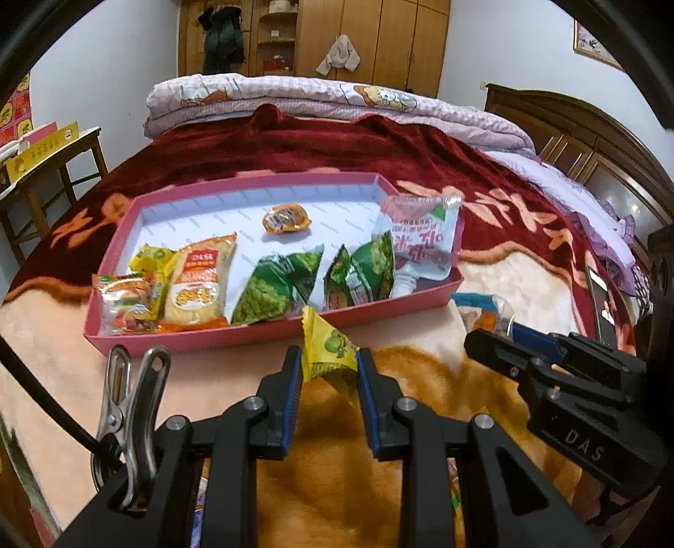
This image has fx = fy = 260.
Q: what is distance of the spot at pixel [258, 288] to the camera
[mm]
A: Approx. 143 mm.
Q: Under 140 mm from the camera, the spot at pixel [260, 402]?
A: Yes.
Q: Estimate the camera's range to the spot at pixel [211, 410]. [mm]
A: Approx. 129 mm.
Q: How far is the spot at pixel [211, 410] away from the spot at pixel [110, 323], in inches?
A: Approx. 3.6 in.
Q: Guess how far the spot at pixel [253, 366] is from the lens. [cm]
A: Approx. 15.3 cm.
